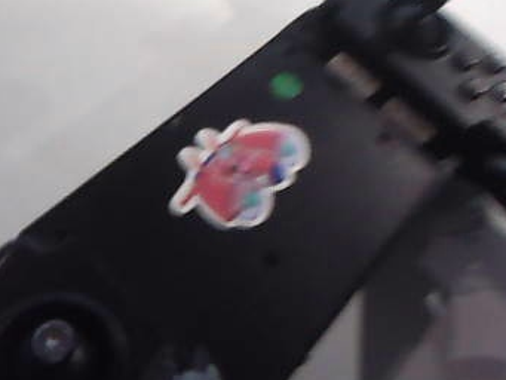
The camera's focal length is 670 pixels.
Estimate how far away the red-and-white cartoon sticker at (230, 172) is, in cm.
22.1
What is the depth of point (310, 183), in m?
0.222
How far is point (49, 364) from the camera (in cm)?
16.0
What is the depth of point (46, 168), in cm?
22.2
